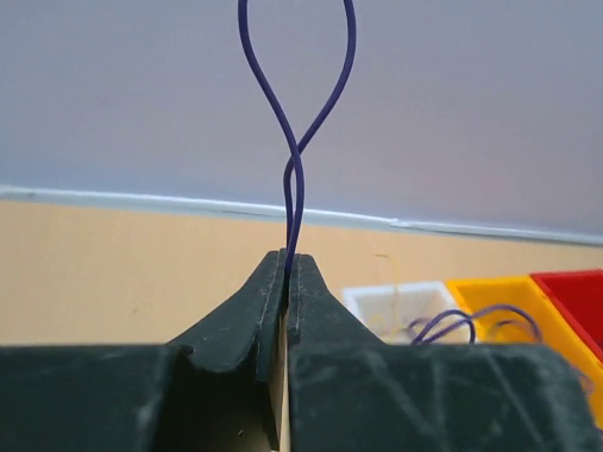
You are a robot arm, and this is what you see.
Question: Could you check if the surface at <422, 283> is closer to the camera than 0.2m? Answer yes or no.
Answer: No

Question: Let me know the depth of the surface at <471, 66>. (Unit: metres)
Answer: I'd say 0.552m.

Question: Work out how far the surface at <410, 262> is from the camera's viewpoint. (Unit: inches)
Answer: The surface at <410, 262> sits about 24.8in away.

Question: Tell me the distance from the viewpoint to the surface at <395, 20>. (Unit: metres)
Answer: Roughly 0.505m from the viewpoint.

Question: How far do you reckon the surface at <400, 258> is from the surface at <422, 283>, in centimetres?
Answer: About 14.0cm apart.

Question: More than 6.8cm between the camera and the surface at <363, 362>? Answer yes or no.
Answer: No

